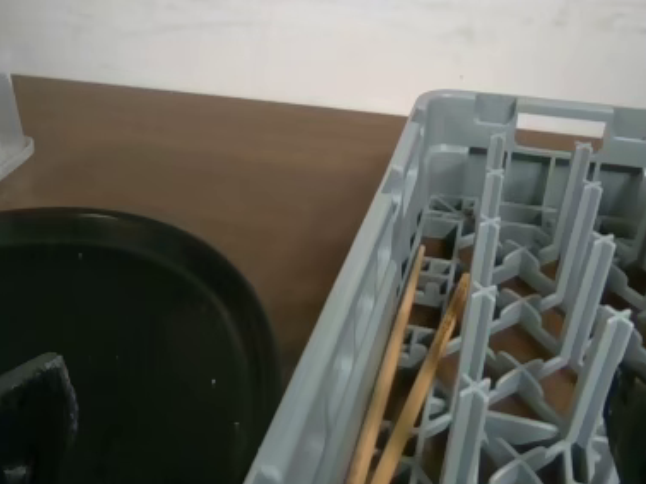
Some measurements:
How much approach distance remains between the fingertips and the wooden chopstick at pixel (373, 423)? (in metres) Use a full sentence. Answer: Moving straight along its axis, the tool tip reaches the level of the wooden chopstick at pixel (373, 423) after 0.115m.
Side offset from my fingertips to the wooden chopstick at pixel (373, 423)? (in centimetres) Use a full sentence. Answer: The left-right offset of the wooden chopstick at pixel (373, 423) with respect to the end effector is 1.9cm to the right.
